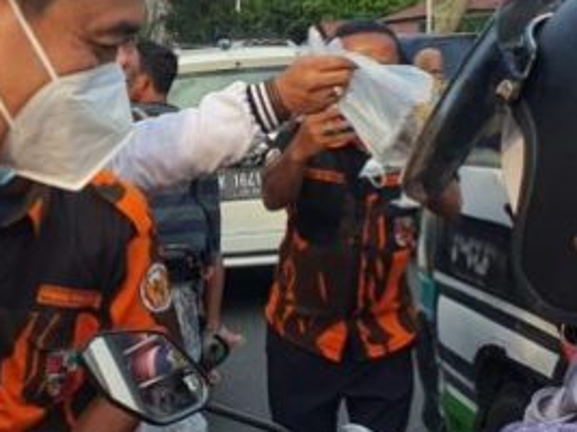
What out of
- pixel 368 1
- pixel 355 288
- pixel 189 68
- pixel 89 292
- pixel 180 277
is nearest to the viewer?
pixel 89 292

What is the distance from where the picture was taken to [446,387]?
14.7ft

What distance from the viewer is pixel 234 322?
28.0 ft

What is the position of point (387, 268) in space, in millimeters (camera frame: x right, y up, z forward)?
(332, -178, 4292)

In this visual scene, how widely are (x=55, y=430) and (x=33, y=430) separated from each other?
48 millimetres

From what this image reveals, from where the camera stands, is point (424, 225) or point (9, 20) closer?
point (9, 20)

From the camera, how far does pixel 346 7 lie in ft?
157

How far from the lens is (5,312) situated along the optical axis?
2665 mm

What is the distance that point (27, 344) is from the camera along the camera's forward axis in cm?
266

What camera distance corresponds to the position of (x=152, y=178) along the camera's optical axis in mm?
3209

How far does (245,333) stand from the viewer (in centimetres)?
828

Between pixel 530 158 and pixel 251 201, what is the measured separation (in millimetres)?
7312

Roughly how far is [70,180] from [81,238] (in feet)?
2.82

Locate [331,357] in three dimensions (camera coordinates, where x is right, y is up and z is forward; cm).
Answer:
(14, -47, 424)

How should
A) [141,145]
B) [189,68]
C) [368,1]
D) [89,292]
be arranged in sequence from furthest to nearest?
[368,1], [189,68], [141,145], [89,292]

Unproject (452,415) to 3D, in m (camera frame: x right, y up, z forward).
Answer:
(0.56, -0.68, 4.36)

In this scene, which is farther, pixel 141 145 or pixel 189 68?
pixel 189 68

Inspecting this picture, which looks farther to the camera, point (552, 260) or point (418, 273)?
point (418, 273)

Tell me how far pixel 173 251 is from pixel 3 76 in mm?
4303

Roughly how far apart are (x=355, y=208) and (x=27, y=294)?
182 cm

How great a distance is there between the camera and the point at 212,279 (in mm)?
6015

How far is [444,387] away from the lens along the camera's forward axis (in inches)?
178

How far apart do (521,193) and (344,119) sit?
6.37 ft
